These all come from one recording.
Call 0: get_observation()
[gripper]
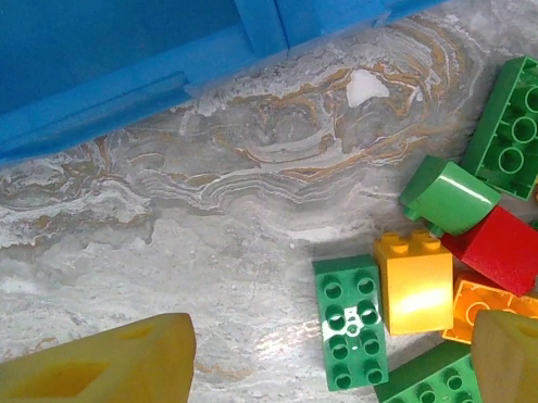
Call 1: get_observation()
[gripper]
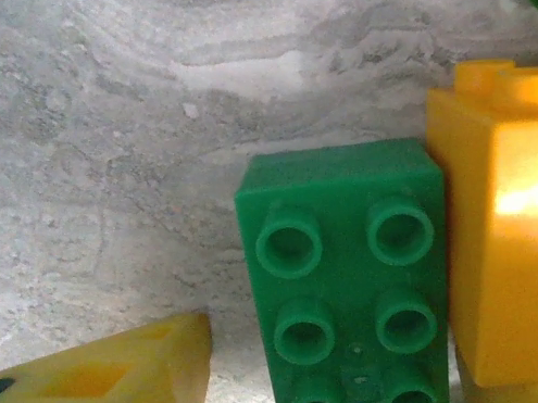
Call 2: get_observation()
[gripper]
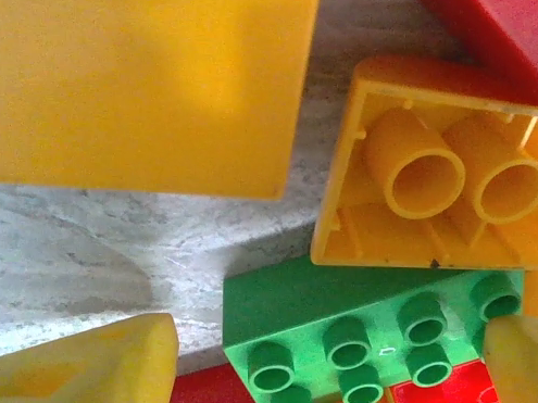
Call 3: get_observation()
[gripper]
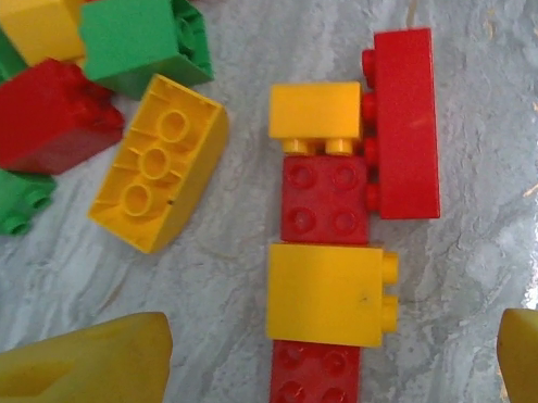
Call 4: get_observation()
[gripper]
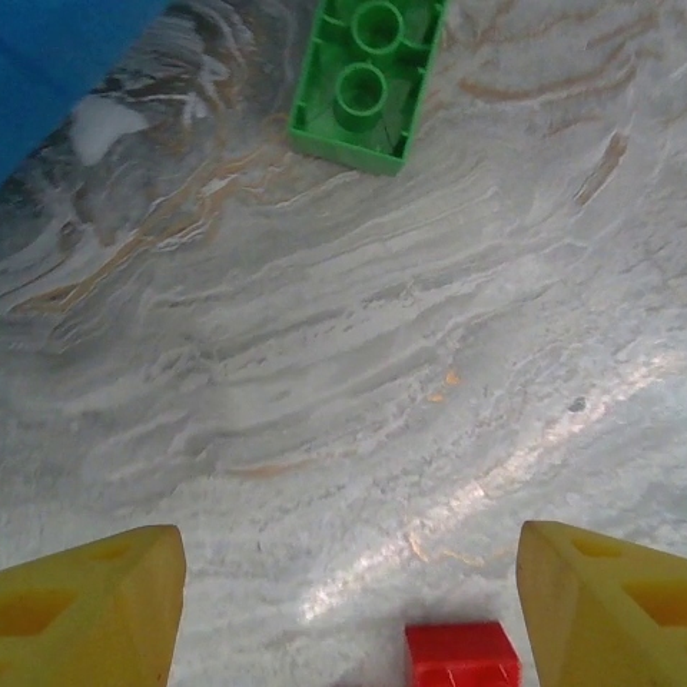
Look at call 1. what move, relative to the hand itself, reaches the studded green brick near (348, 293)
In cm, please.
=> 0.2 cm to the right, 2.6 cm up and 1.6 cm back to get there.
